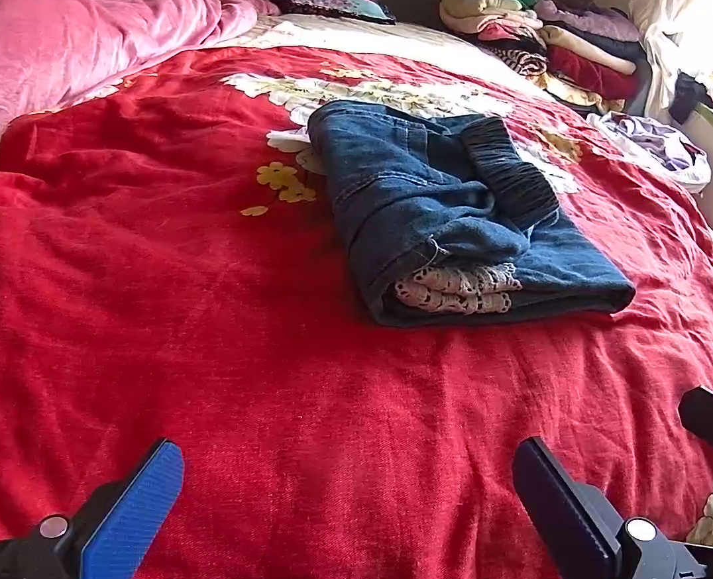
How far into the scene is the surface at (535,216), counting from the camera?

~214mm.

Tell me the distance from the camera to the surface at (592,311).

~229mm.

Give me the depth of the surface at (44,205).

~238mm.

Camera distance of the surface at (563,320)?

~223mm.

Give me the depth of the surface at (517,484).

~98mm.

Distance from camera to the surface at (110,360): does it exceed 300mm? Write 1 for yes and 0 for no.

0

